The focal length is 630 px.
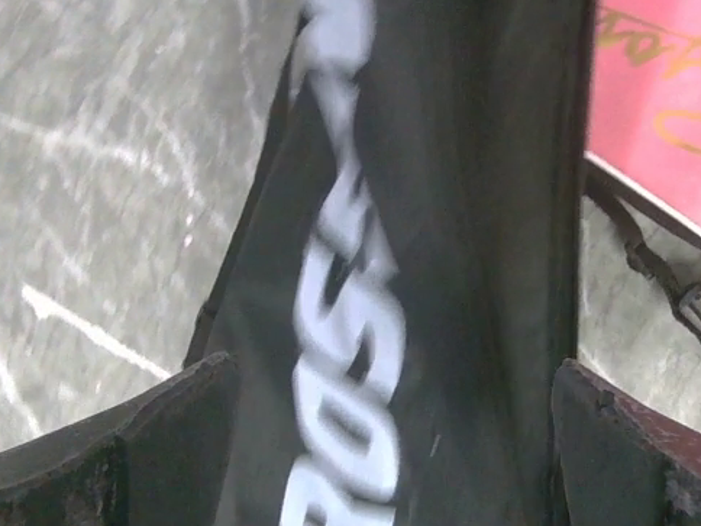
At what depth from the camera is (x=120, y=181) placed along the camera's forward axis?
13.41 inches

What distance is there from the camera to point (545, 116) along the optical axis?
254mm

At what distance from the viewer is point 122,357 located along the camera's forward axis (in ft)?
1.126

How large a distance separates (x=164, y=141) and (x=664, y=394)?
278 millimetres

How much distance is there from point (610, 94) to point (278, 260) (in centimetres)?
16.9

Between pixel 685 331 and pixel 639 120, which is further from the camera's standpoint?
pixel 685 331

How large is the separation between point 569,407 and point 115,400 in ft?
0.924

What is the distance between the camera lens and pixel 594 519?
0.351ft

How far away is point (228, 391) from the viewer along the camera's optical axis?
0.473 ft

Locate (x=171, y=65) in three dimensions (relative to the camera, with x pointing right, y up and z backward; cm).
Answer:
(-8.9, 9.9, -33.2)

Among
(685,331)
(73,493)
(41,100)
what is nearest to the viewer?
(73,493)

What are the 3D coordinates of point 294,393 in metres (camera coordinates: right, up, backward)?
(-0.026, -0.062, -0.301)

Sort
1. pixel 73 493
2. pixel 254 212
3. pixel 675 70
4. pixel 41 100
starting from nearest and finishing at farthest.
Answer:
pixel 73 493
pixel 675 70
pixel 254 212
pixel 41 100

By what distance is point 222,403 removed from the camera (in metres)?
0.141

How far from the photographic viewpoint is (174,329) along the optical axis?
336 mm

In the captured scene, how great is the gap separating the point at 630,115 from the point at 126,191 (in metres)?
0.249

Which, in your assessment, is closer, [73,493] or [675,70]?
[73,493]

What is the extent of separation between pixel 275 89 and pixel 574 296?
0.176 meters

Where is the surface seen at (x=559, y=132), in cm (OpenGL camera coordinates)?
(8.7, 5.4, -25.4)

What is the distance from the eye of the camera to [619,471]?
0.093 m

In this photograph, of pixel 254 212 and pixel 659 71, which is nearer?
pixel 659 71

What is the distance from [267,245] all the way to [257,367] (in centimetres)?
6.0

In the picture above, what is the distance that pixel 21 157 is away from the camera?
1.159ft
